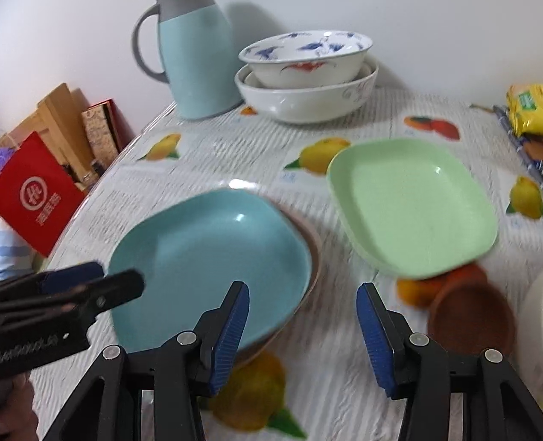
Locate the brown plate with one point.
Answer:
[313, 255]

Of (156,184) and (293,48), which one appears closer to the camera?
(156,184)

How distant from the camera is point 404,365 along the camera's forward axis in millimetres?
60

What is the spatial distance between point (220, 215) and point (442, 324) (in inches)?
7.77

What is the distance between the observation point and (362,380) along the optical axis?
14.3 centimetres

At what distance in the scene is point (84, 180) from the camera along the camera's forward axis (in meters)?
0.593

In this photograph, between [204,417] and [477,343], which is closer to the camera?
[477,343]

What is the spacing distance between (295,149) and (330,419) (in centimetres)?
26.4

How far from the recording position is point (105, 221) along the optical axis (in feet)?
0.953

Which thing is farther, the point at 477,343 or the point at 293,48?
the point at 293,48

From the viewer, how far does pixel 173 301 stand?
19.6cm

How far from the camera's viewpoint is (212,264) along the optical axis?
210 millimetres

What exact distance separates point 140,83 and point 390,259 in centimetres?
67.0

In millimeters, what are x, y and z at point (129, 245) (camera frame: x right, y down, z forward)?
(-129, 22, 212)

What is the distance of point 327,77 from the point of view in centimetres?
26.5

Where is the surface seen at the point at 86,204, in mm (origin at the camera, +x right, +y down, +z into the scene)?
(-283, -23, 326)

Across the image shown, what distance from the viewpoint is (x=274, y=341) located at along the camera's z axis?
0.570 ft

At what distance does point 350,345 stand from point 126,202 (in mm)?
300
